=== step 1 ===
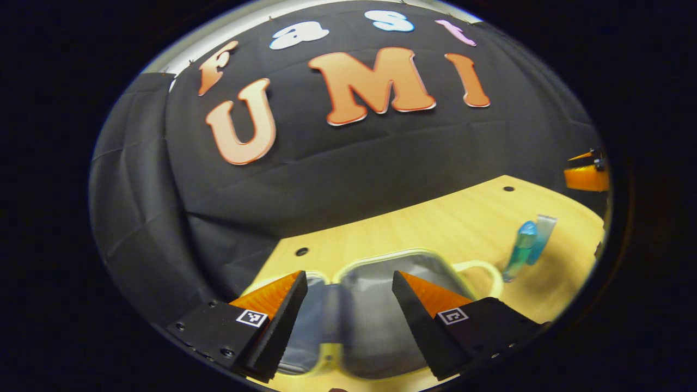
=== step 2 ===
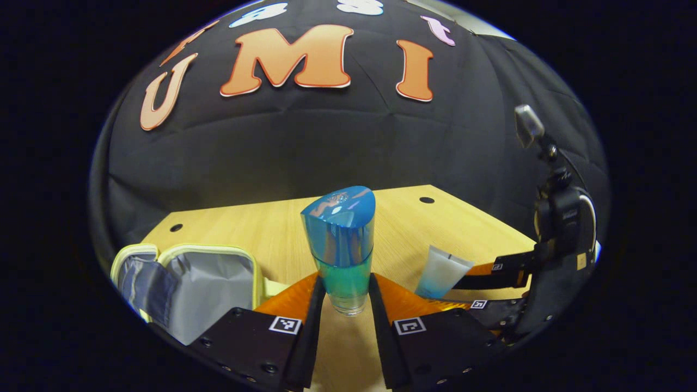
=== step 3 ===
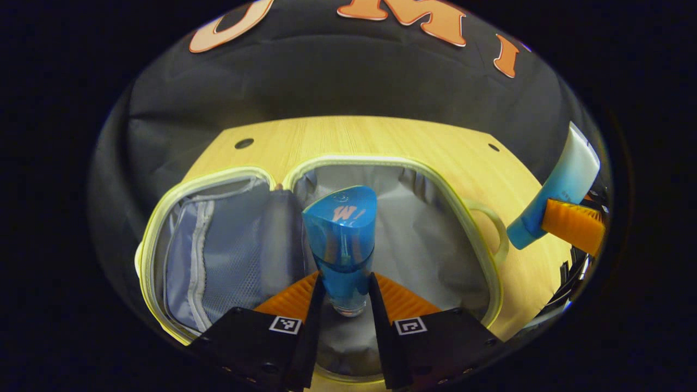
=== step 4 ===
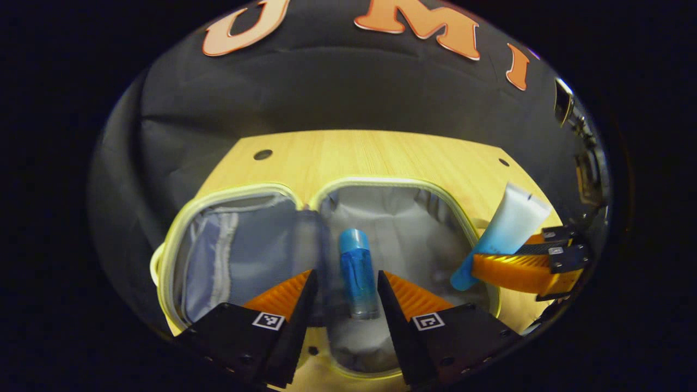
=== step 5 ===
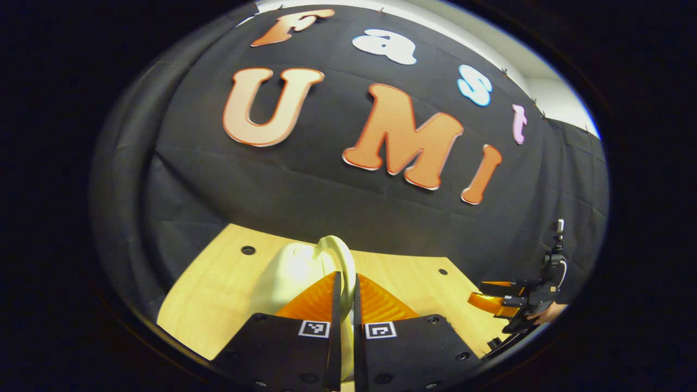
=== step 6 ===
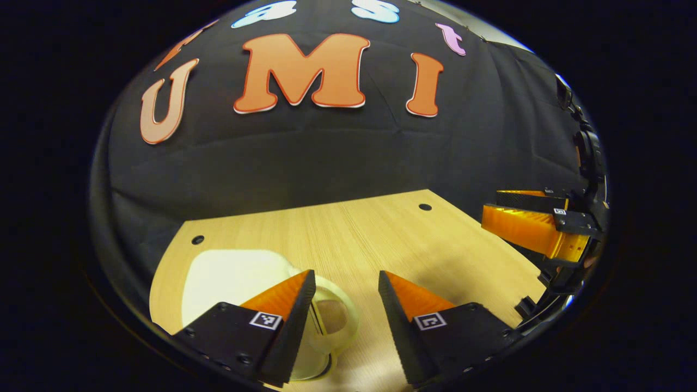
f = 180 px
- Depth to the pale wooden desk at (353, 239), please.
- 54.1 cm
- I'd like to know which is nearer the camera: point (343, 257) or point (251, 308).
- Point (251, 308)
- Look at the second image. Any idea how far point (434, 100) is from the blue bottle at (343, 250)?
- 68.5 cm
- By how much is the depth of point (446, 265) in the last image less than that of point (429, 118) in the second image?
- 11.3 cm
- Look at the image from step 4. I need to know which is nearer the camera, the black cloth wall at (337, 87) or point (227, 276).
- Point (227, 276)
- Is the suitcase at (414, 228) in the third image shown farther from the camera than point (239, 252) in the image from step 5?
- No
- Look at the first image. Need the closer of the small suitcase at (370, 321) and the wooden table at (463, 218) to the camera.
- The small suitcase
